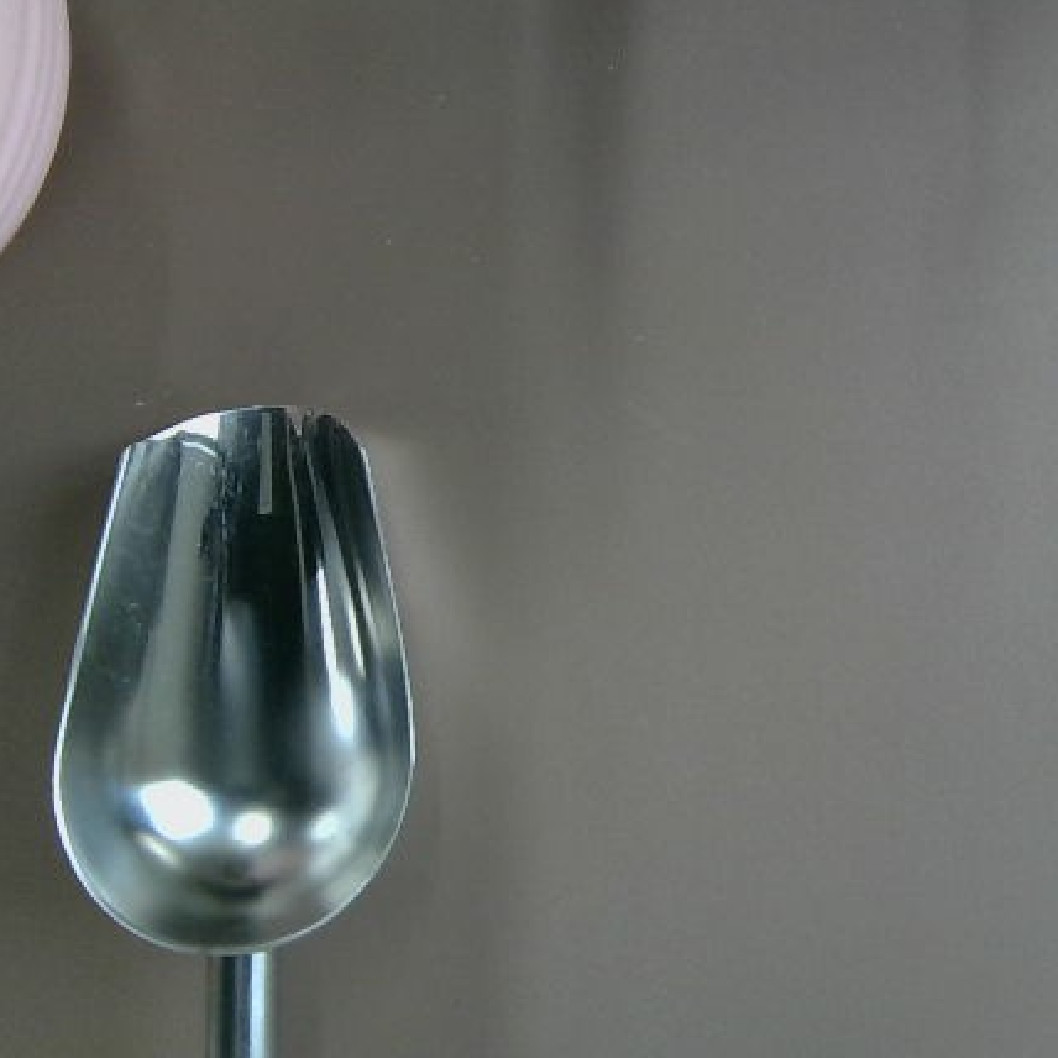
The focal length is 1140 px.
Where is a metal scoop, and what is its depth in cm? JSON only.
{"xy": [238, 710], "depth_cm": 32.1}
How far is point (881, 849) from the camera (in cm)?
34.7
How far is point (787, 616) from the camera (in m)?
0.345
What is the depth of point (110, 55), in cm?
33.8
